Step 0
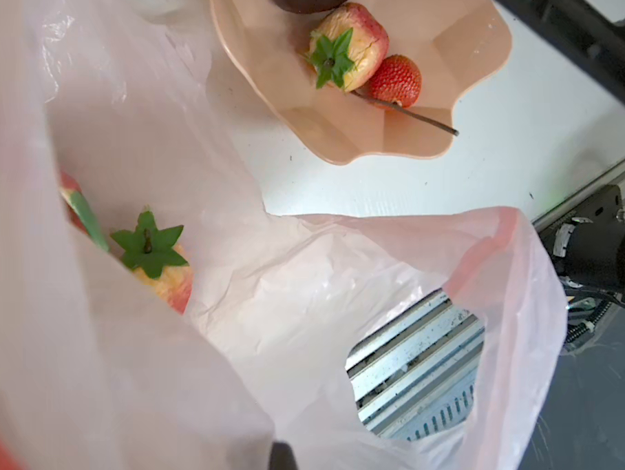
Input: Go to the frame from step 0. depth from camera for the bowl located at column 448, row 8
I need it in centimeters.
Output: Approximately 38.0 cm.
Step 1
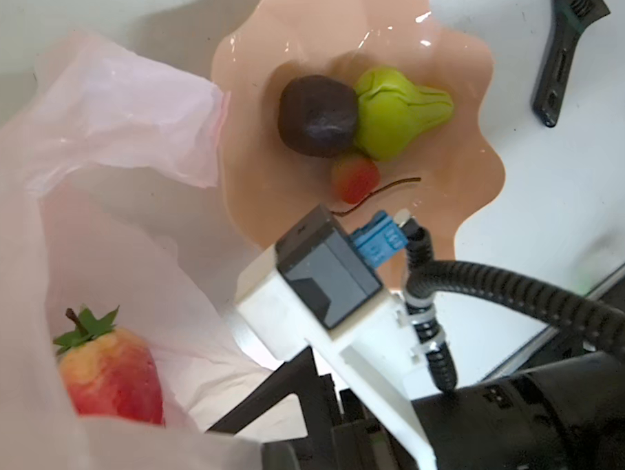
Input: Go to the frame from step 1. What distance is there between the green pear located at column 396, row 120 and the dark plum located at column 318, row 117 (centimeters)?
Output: Approximately 6.8 cm.
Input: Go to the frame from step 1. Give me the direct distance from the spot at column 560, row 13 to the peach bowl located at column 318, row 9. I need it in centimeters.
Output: Approximately 30.8 cm.
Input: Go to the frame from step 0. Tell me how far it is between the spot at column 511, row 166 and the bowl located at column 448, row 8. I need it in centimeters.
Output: Approximately 16.9 cm.
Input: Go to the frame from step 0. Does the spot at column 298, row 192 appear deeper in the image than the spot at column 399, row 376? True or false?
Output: False.
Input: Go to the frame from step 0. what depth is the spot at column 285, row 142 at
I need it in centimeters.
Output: Approximately 34.1 cm.
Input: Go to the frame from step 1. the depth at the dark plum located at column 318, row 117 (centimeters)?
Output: Approximately 35.0 cm.
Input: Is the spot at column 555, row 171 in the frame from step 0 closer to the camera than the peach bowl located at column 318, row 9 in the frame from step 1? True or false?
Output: False.
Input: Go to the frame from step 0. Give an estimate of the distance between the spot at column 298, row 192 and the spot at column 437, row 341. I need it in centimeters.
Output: Approximately 20.2 cm.
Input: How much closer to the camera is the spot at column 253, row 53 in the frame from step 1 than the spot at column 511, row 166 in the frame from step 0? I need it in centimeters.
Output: 14.2 cm.
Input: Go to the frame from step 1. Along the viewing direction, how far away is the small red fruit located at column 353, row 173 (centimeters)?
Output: Approximately 39.0 cm.
